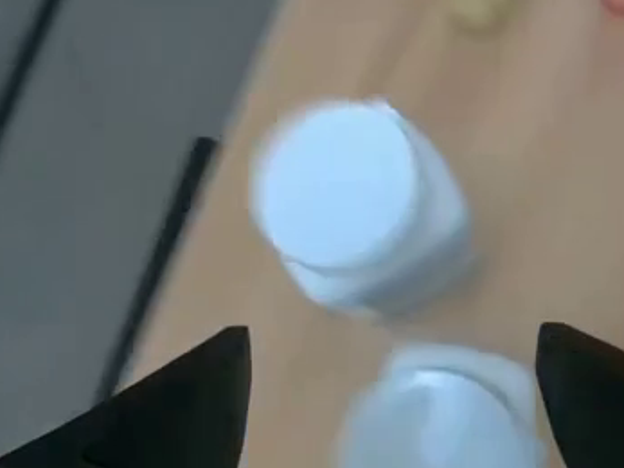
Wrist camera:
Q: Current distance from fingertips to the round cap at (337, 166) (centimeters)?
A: The distance from the fingertips to the round cap at (337, 166) is 9 centimeters.
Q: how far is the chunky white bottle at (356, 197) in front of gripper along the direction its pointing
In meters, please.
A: For the fingertips to be even with the chunky white bottle at (356, 197), the arm must advance 0.08 meters.
